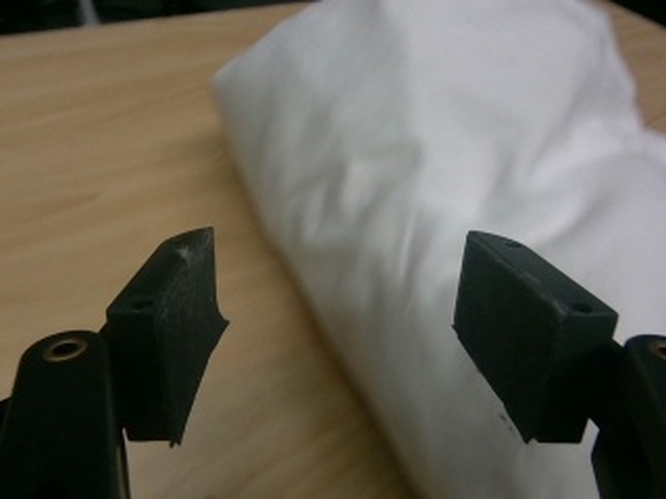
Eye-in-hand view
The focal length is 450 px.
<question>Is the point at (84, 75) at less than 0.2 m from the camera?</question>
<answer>nope</answer>
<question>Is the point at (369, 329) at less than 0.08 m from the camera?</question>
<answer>nope</answer>
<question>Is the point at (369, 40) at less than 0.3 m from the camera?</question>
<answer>yep</answer>
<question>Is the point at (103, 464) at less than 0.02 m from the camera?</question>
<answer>nope</answer>
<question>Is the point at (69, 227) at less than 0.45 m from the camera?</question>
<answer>yep</answer>
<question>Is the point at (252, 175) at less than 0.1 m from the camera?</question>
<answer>nope</answer>
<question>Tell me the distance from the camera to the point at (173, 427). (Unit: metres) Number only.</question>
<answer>0.075</answer>
